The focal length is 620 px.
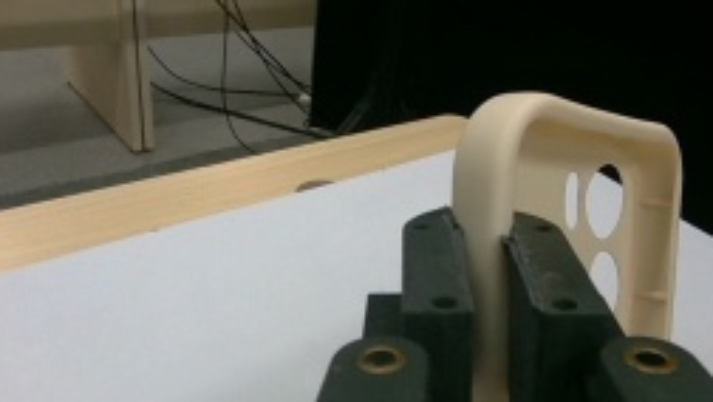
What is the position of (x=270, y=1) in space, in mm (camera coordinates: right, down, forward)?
(-232, -548, 1743)

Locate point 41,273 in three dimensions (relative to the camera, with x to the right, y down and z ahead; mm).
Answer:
(-185, 43, 383)

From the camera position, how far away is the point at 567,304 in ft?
0.255

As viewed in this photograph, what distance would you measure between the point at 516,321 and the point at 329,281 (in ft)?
1.054

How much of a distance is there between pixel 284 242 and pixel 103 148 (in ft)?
4.873

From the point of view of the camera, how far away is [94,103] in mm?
1915

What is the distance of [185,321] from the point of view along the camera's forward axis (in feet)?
1.191

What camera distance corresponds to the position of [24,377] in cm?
31.8

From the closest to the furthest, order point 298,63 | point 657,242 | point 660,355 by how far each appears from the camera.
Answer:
point 660,355, point 657,242, point 298,63

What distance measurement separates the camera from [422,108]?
1.538 m

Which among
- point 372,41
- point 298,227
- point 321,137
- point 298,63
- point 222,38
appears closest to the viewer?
point 298,227

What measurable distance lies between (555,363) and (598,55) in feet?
3.862

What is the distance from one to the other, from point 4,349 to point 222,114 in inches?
68.85

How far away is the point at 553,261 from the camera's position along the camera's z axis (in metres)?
0.089

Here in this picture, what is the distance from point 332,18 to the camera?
1453mm

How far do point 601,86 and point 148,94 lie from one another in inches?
45.95

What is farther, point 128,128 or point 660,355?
point 128,128

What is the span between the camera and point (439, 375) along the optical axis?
0.260 feet

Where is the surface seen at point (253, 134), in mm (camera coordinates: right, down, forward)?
(-309, -202, 1933)

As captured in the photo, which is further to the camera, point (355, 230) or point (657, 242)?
point (355, 230)

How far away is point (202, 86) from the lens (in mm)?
2143

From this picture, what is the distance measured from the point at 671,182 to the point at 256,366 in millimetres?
238

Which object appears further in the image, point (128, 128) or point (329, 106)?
point (128, 128)
